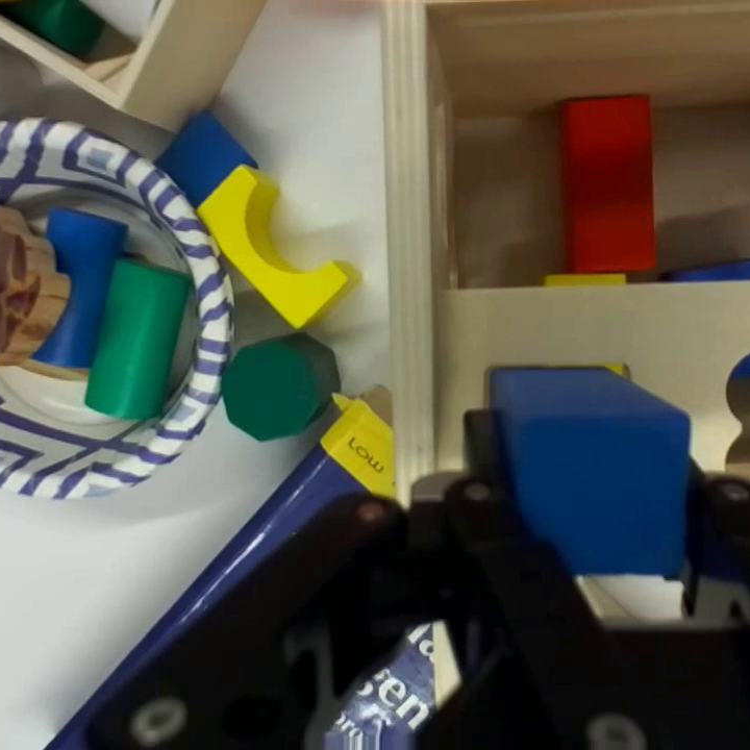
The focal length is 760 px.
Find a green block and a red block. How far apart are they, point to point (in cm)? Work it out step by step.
Green block: at (280, 384), depth ~ 28.1 cm
Red block: at (609, 186), depth ~ 25.7 cm
Gap across the image ~ 13.3 cm
Depth gap = 28.1 - 25.7 = 2.4 cm
Distance = sqrt(gap across the image**2 + depth gap**2) = sqrt(13.3**2 + 2.4**2) = 13.5 cm
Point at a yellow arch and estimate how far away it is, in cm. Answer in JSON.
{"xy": [255, 251], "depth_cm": 28.4}
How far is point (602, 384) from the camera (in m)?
0.161
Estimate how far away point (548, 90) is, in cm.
24.4
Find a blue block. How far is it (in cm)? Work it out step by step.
Pixel: (599, 469)
Edge pixels: (508, 473), (689, 473)
Apparent size = 689 - 508 = 181 px
Actual size ~ 3.2 cm
Distance = focal length * actual size / apparent size = 760 * 3.2 / 181 = 13.4 cm
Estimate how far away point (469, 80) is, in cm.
22.7
